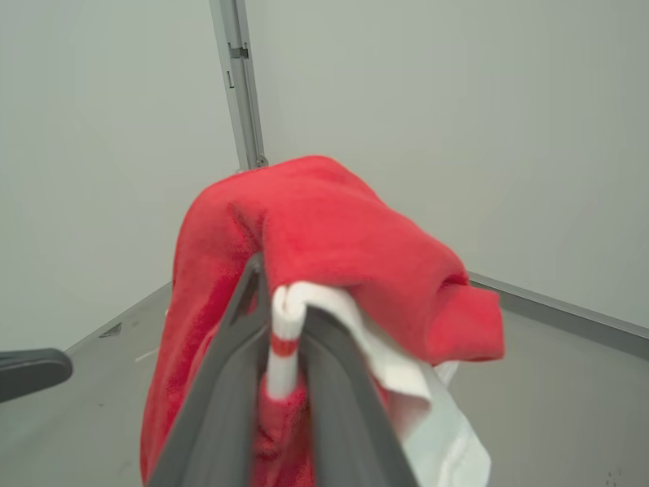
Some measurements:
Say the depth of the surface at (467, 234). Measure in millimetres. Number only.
835
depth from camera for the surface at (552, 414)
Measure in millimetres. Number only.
683
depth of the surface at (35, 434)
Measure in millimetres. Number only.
641
